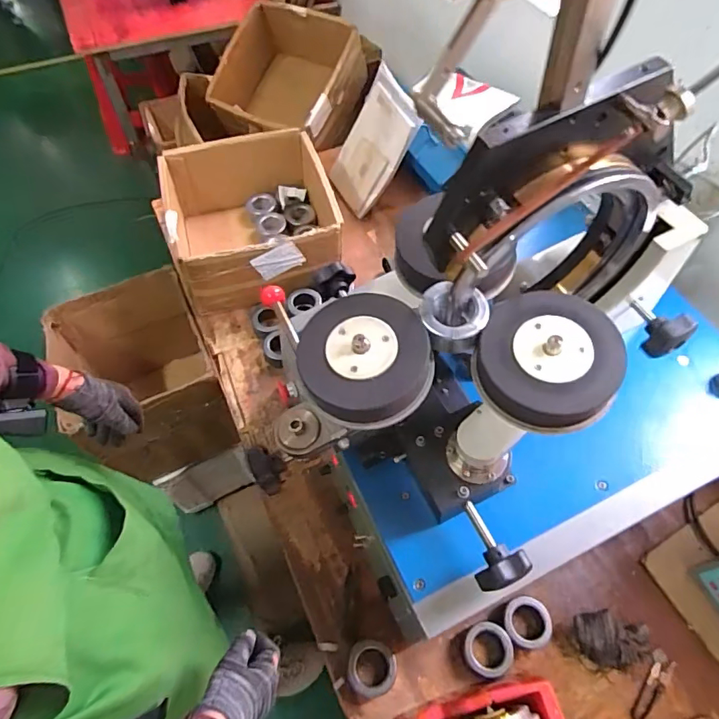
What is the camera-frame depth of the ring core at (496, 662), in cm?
69.2
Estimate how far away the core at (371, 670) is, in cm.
67.3
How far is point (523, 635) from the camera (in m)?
0.689
